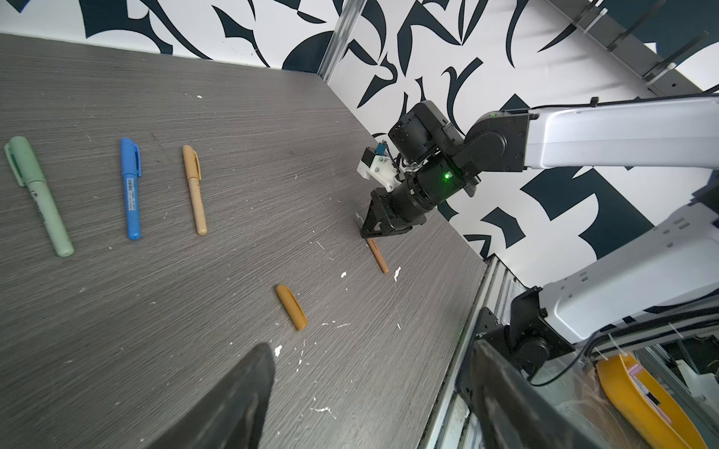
Suppose the image is mirrored so that its top and bottom trade places. Is the blue pen at x=128, y=148 then on the right or left side?
(1) right
(2) left
(2)
If the blue pen at x=128, y=148 were knocked straight sideways toward the closer of the photo's left and right edges, which edge would it head for, left or right?
(1) right
(2) left
(2)
If y counts upward from the bottom of the image, does min(y of the tan pen at x=188, y=153, y of the orange-brown pen cap at x=285, y=295) equal the y of the tan pen at x=188, y=153?
(1) yes
(2) no
(2)
To drag the tan pen at x=188, y=153 away from the centre of the photo, which way should it be pulled, right or left?
(1) left
(2) right
(1)
Should an alarm that triggers when the tan pen at x=188, y=153 is right of the gripper in the camera view stay silent?
(1) yes
(2) no
(1)
